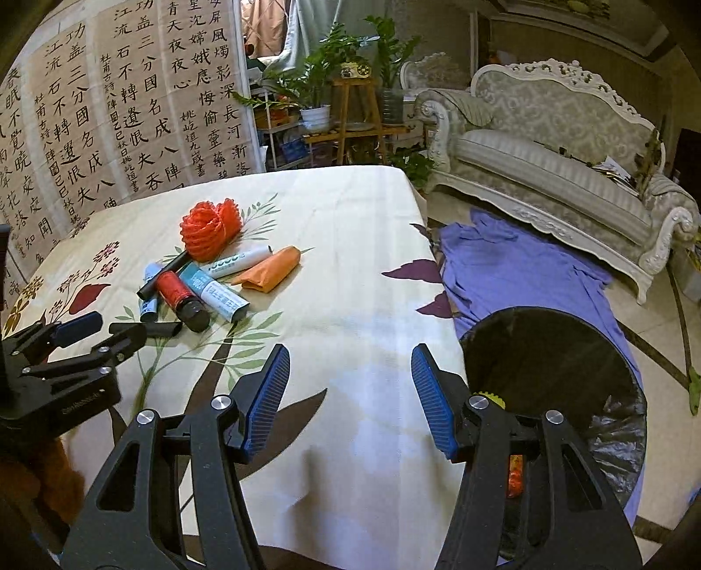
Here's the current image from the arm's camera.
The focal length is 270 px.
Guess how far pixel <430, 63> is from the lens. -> Approximately 242.3 cm
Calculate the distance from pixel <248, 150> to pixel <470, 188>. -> Approximately 125.4 cm
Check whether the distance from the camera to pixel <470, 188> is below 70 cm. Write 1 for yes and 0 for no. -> 0
